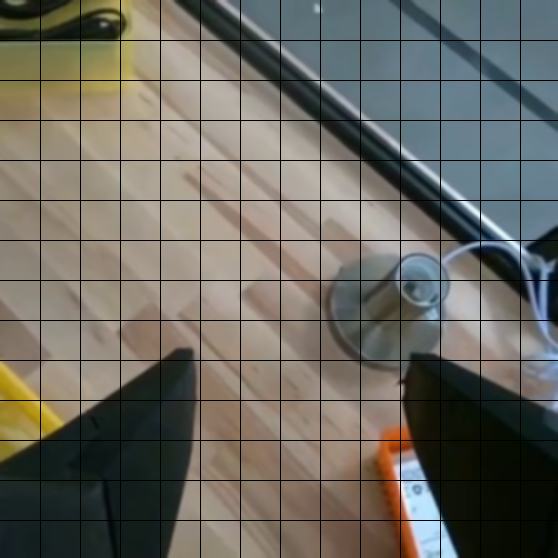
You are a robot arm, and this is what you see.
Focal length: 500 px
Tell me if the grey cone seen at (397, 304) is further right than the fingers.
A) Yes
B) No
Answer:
A)
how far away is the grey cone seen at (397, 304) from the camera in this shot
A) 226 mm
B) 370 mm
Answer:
B)
